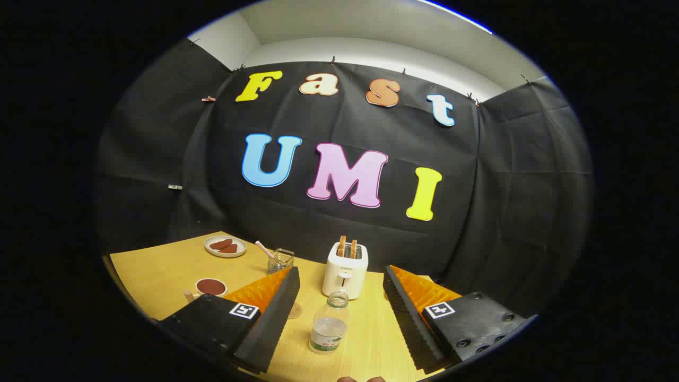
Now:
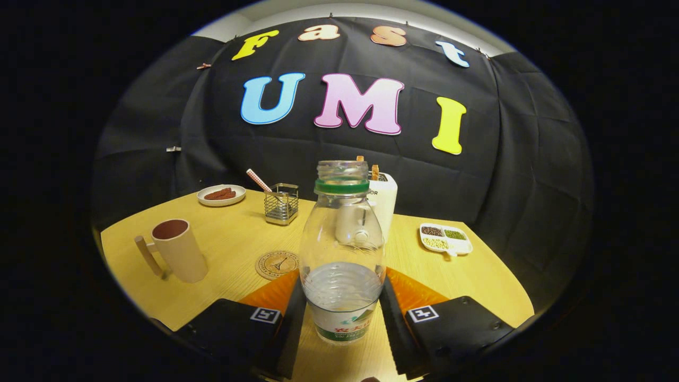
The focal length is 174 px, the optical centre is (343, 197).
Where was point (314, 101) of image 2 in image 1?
[308, 170]
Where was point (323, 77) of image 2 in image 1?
[318, 146]
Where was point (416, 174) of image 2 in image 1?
[390, 240]
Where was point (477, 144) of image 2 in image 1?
[447, 208]
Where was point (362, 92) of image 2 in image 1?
[350, 166]
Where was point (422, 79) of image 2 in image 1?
[405, 148]
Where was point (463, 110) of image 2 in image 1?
[439, 178]
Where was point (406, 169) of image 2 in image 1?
[381, 236]
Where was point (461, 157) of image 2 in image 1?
[431, 222]
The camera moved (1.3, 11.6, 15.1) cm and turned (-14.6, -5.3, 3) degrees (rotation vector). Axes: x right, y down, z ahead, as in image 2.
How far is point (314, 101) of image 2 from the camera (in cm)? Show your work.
Same point in image 1: (308, 170)
Lens distortion: too large to triangulate
Depth: about 59.3 cm
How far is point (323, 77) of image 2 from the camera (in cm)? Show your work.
Same point in image 1: (318, 146)
Lens distortion: too large to triangulate
Depth: about 55.8 cm
